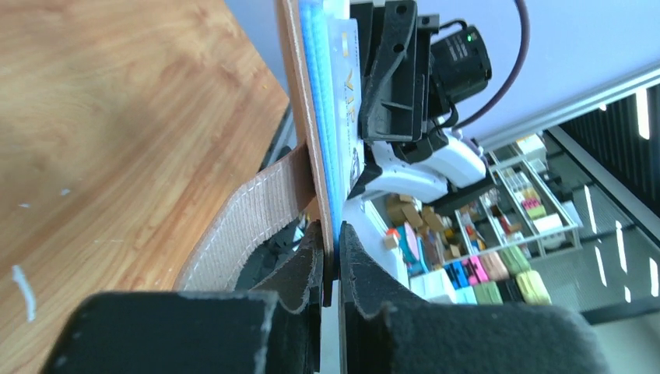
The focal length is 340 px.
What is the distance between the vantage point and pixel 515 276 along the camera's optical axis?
12.858 feet

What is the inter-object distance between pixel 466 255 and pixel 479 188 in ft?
14.075

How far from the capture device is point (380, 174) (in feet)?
1.493

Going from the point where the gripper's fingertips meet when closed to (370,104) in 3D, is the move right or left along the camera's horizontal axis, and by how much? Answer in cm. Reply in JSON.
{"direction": "right", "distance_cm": 2.1}

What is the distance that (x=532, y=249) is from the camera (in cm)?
434.0

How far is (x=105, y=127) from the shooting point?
282mm

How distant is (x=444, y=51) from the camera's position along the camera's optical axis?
0.312 meters

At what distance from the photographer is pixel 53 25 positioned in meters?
0.276

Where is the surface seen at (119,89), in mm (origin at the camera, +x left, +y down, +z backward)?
(202, -94, -311)

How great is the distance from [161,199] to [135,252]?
0.059m

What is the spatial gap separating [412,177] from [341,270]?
437mm

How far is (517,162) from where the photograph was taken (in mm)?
5312

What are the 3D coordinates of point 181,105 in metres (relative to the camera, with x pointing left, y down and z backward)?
(0.176, -0.096, -0.381)

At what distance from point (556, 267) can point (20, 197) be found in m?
5.070

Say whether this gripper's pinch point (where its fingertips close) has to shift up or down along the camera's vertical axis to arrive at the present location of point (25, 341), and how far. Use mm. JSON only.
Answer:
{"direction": "down", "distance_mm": 67}

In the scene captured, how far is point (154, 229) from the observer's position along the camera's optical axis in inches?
11.35

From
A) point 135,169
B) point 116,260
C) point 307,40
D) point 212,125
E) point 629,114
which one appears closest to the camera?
point 307,40

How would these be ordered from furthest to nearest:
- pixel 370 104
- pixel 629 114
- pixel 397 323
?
pixel 629 114 > pixel 370 104 > pixel 397 323

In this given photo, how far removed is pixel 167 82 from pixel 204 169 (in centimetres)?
10.7

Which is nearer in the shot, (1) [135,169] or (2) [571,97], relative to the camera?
(1) [135,169]

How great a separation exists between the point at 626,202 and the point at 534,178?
108.4cm

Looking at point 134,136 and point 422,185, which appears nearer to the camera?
point 134,136

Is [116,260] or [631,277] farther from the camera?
[631,277]

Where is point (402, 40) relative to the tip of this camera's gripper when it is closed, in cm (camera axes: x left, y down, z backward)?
(-4.6, -11.8, -7.6)

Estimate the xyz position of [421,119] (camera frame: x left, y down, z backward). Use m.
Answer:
(-0.064, -0.053, -0.253)

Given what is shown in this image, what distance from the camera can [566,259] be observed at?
4.221m

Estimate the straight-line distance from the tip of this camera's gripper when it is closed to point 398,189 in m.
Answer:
0.391
